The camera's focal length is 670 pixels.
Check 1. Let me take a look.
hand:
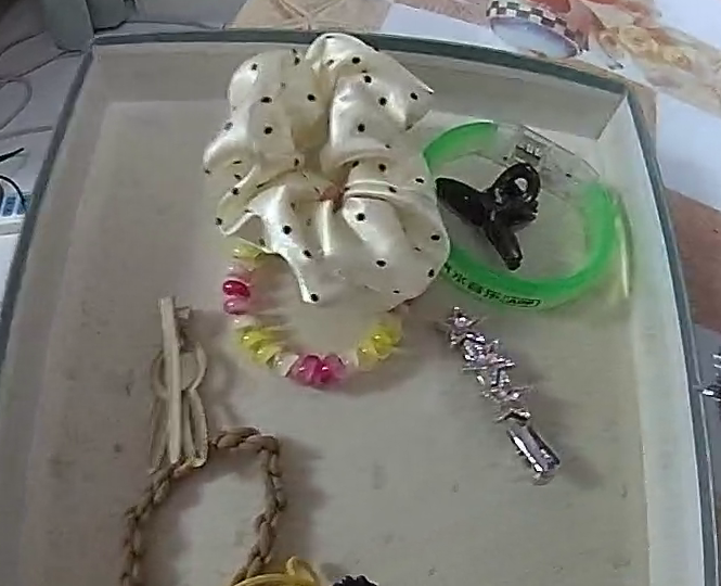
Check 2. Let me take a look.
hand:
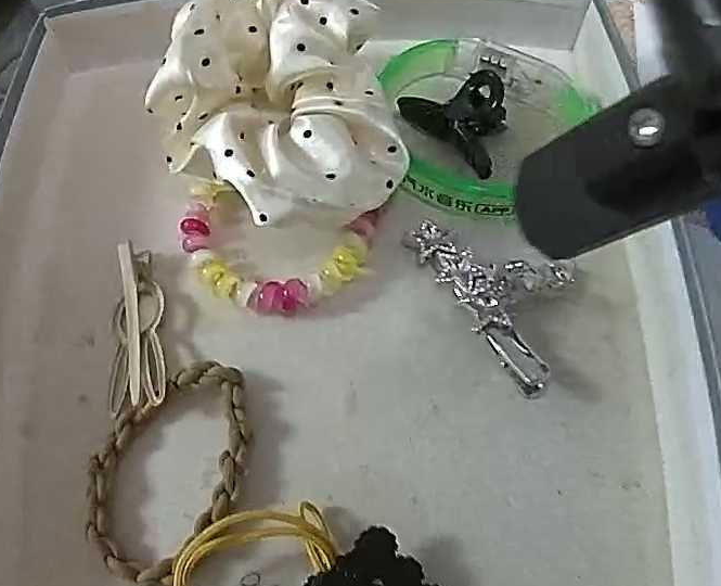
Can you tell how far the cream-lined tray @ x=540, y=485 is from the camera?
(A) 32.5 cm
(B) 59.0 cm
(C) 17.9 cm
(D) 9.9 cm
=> C
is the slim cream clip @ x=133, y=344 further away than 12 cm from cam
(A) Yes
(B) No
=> A
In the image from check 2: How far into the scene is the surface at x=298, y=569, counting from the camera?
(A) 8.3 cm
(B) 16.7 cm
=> B
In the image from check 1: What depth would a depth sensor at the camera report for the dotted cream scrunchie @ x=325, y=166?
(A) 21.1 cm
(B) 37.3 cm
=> A
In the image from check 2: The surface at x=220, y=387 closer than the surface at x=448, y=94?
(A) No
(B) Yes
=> B
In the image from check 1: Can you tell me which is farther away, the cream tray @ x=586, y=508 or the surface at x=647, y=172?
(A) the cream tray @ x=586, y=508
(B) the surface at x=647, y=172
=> B
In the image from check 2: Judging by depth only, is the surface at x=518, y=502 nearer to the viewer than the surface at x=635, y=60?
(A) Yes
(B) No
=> A
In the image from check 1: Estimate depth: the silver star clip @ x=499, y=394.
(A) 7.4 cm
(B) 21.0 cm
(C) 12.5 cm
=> B
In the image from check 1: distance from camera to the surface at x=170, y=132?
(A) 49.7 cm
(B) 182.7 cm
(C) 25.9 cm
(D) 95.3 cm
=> C
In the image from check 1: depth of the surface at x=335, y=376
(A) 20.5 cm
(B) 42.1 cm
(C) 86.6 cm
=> A
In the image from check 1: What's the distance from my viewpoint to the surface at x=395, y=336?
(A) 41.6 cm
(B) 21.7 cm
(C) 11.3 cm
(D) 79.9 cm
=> B
